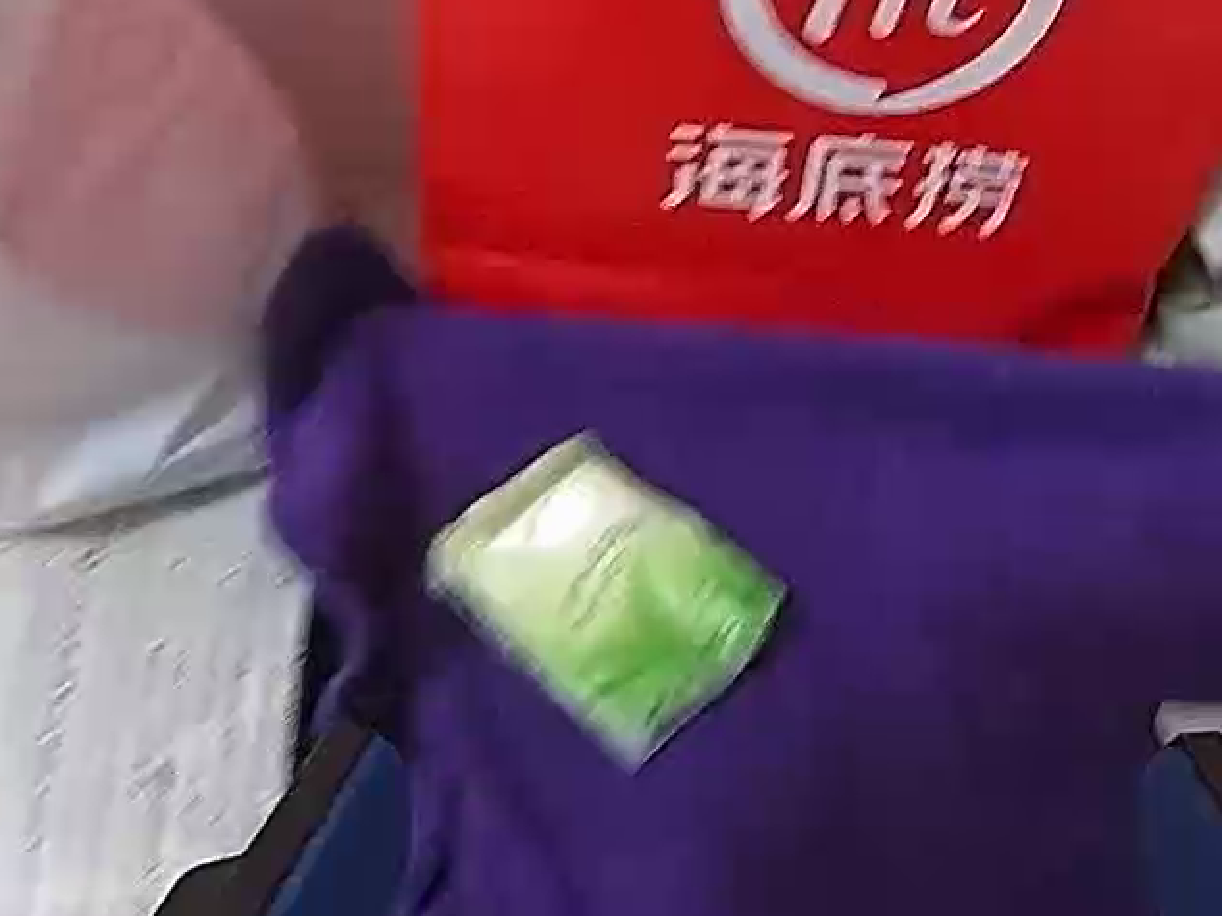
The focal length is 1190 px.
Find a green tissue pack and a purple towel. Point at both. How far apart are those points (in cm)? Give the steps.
Green tissue pack: pixel (628, 609), depth ~ 28.6 cm
Purple towel: pixel (865, 895), depth ~ 27.2 cm
Difference across the image ~ 9.0 cm
Depth difference = 28.6 - 27.2 = 1.4 cm
Straight-line distance = sqrt(difference across the image**2 + depth difference**2) = sqrt(9.0**2 + 1.4**2) = 9.1 cm
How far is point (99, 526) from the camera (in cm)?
29.4
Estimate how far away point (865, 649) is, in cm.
32.0
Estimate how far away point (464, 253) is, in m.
0.321
